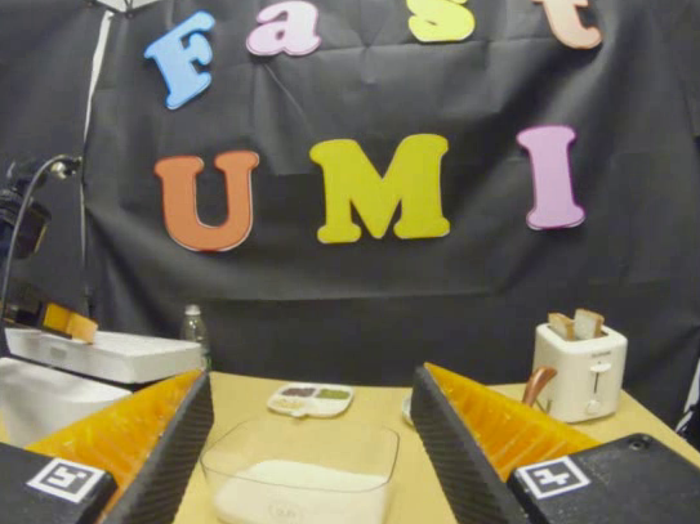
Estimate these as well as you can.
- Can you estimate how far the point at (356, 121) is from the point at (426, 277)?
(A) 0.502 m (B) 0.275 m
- A
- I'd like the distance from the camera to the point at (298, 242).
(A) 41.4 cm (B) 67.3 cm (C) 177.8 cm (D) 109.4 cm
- D
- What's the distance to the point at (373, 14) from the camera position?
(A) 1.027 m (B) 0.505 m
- A
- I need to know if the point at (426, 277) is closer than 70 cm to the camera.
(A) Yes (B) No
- B
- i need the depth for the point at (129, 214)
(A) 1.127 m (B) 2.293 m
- A
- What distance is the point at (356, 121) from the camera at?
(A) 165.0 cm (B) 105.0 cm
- B
